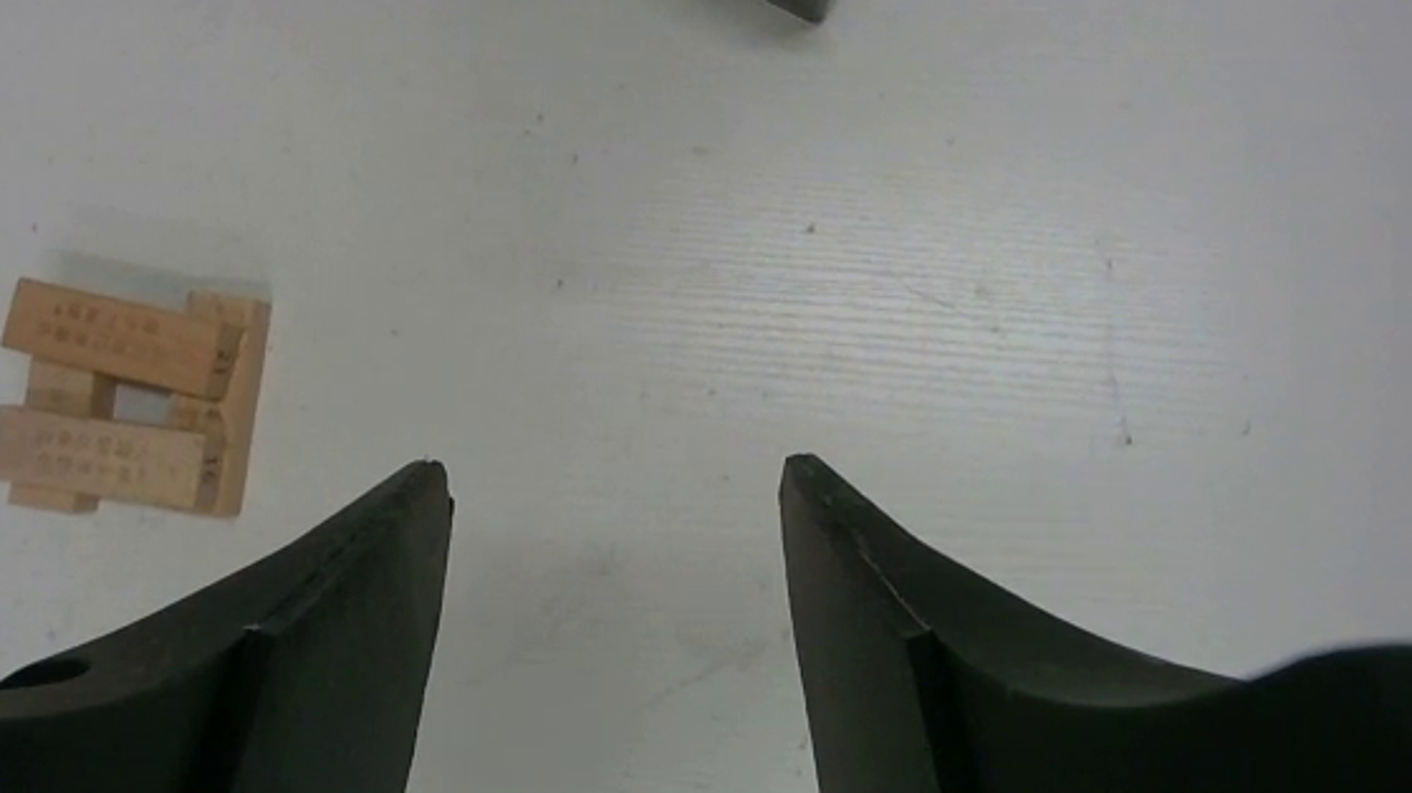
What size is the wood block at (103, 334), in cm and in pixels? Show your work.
True size ≈ 7.7 cm
Endpoints: (8, 314), (232, 363)
Size in the image = √((232 − 8)² + (363 − 314)²) = 229 px
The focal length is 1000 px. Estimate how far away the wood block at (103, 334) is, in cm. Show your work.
Depth = focal length × true size / size in the image = 1000 × 7.7 / 229 = 33.6 cm
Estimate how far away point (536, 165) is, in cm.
34.6
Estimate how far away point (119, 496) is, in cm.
32.0
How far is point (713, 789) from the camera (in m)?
0.324
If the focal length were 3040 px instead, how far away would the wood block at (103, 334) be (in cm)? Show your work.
Depth = focal length × true size / size in the image = 3040 × 7.7 / 229 = 102.2 cm
